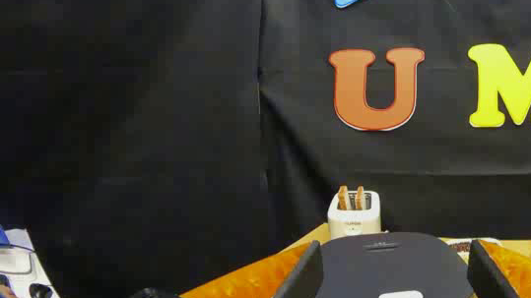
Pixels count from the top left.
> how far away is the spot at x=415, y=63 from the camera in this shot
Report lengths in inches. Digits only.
34.0
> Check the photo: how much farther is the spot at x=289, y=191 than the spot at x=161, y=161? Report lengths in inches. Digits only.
6.7
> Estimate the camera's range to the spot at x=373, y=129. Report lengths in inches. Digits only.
37.9
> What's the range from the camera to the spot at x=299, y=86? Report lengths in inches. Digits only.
43.4
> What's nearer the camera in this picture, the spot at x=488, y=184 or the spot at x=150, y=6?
spot at x=488, y=184
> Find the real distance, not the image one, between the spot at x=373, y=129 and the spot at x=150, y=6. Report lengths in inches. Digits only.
35.1
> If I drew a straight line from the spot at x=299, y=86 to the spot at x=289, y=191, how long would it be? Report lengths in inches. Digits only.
17.6
